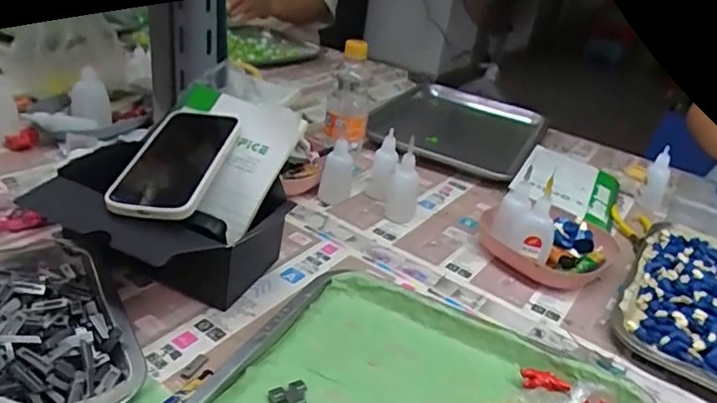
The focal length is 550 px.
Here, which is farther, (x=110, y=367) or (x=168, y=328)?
(x=168, y=328)

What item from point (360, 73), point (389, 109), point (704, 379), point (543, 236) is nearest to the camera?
point (704, 379)

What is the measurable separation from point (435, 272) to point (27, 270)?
383 mm

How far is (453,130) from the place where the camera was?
98.7 cm

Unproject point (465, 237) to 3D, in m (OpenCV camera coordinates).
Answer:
(0.126, 0.042, 0.643)

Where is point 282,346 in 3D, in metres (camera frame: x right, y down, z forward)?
(-0.060, 0.115, 0.437)

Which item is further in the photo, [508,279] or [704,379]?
[508,279]

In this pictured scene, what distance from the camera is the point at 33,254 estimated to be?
0.506 metres

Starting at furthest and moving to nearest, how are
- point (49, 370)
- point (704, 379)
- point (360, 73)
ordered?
point (360, 73) → point (704, 379) → point (49, 370)

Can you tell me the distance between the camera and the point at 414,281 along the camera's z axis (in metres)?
0.558

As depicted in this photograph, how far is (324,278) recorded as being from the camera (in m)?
0.505

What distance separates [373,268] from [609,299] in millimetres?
242

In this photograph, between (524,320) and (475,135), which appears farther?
(475,135)

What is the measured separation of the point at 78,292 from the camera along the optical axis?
457mm

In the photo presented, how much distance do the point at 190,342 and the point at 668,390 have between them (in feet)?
1.313

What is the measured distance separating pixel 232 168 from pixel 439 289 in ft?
0.766

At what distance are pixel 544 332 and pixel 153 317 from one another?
13.69 inches

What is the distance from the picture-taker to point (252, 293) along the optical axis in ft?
1.646

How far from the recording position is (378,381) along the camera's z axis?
42.6cm

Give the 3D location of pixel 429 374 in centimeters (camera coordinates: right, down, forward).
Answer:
(5.7, 13.9, 44.0)

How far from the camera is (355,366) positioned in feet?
1.435

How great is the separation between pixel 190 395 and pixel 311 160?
0.368m

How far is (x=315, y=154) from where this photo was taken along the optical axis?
2.333 ft
